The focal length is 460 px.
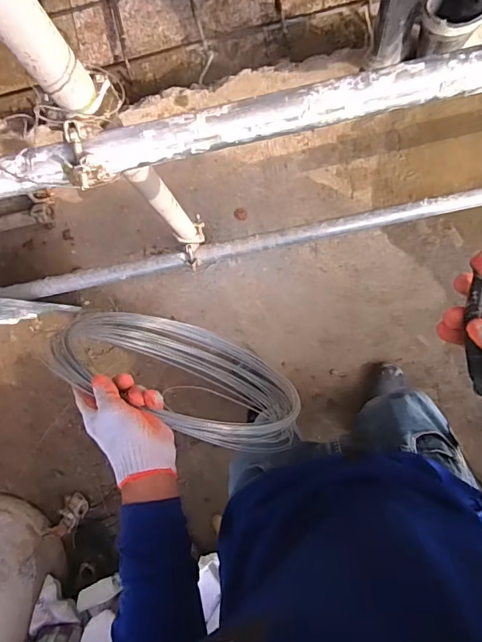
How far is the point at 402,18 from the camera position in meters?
1.193

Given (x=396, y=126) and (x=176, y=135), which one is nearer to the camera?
(x=176, y=135)

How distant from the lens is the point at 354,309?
4.954ft

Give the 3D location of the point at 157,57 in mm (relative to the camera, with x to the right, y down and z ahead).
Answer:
(-322, -1022, 1765)

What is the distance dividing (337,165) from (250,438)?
45.29 inches

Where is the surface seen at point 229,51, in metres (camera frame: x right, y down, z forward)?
(-0.043, -1.023, 1.726)

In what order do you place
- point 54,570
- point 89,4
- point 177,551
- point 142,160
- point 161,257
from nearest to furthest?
point 177,551
point 142,160
point 161,257
point 54,570
point 89,4

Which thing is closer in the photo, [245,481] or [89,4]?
[245,481]

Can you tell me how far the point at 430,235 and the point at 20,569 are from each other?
5.293ft

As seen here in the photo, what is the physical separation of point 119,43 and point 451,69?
65.26 inches

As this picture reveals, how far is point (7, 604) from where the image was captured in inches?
48.08

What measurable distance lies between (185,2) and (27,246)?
1.096m

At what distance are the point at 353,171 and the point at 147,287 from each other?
2.600ft

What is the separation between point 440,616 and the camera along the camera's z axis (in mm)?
260

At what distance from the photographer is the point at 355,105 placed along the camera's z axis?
0.501 m

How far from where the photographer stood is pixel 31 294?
1317 mm

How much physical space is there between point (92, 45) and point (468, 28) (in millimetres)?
1339

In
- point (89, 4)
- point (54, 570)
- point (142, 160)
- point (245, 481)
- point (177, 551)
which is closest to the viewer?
point (177, 551)

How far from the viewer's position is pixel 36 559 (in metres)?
1.397

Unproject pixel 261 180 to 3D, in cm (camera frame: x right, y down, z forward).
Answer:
(6.8, -47.0, 152.6)

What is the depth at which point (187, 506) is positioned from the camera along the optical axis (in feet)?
5.067

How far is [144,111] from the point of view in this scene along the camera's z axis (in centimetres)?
159.1
